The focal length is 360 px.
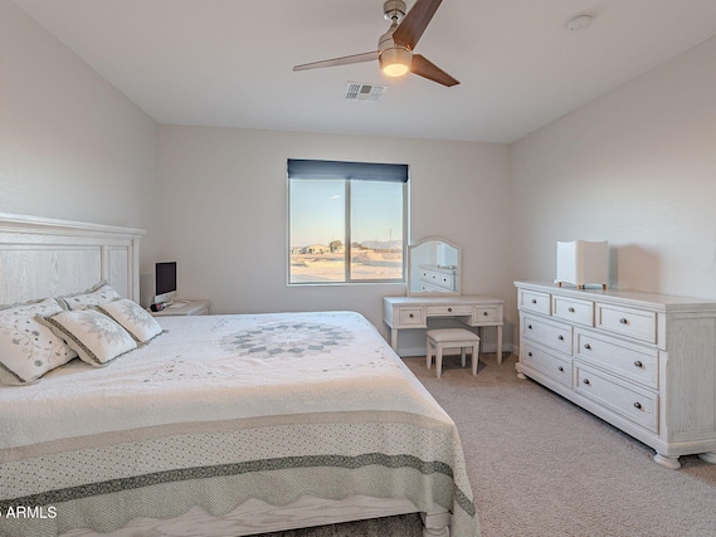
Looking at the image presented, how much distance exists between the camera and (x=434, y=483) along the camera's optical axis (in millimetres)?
1519

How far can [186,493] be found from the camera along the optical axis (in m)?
1.44

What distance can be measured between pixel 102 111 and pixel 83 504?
2.82 metres

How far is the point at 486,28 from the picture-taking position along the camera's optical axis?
2.20 metres

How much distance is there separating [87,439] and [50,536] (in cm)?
36

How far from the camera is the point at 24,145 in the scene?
2156 mm

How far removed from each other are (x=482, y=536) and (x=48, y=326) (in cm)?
234

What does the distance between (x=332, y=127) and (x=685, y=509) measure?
160 inches

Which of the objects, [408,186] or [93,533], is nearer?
[93,533]

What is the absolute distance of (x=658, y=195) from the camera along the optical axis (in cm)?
260

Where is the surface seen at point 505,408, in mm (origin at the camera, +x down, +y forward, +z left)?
(1156, 2921, -1223)

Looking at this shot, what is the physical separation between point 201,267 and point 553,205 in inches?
155

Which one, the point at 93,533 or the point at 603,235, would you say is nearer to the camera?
the point at 93,533

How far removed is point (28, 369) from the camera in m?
1.63

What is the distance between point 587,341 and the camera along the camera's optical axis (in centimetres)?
273

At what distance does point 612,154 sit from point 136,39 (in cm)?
374

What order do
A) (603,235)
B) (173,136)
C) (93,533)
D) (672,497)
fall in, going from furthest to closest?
(173,136)
(603,235)
(672,497)
(93,533)

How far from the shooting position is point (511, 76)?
2.78 metres

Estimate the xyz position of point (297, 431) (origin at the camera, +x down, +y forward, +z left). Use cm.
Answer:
(69, 151, 25)

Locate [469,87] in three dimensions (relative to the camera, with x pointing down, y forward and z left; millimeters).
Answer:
(-1530, 2983, -948)

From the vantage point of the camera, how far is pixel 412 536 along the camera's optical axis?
161cm

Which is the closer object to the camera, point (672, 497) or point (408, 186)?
point (672, 497)

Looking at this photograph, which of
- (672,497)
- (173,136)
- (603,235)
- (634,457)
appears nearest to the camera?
(672,497)
